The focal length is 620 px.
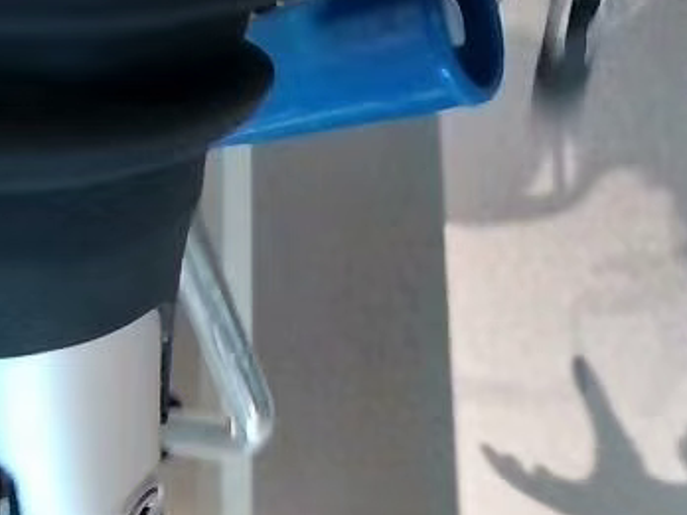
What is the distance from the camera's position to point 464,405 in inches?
23.55

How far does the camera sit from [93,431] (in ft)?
0.54

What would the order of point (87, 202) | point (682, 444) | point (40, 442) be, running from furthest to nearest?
point (682, 444) → point (40, 442) → point (87, 202)

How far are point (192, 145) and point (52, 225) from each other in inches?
0.83

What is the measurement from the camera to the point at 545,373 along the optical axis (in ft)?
1.82

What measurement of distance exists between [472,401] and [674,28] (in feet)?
1.23

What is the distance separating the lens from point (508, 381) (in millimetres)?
574

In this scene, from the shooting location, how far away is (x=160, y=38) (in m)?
0.07

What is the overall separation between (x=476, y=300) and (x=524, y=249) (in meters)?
0.07

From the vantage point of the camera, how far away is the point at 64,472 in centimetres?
16.5

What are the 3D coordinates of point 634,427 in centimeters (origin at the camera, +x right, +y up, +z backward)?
(24.6, -14.3, -51.7)

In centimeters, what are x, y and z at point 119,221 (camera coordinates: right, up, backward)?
(-2.9, 0.5, -8.5)

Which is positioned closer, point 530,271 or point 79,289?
point 79,289

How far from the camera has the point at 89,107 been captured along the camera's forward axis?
66 millimetres

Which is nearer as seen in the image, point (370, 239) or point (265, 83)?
point (265, 83)

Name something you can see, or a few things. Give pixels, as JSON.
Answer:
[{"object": "crank handle", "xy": [370, 62]}]

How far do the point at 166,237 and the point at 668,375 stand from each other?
1.665ft

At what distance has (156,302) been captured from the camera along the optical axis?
0.420ft
